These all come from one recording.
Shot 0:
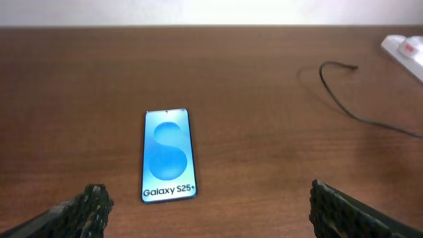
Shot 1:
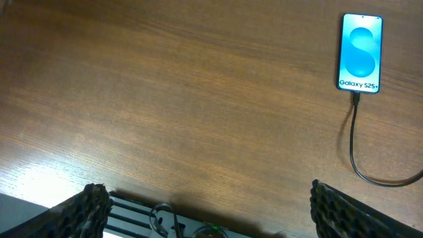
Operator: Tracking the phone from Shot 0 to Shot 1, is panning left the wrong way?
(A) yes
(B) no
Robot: A
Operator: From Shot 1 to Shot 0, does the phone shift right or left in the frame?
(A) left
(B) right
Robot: A
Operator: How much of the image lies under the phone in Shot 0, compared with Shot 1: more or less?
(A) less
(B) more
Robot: A
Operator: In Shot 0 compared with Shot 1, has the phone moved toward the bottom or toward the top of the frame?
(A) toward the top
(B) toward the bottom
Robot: B
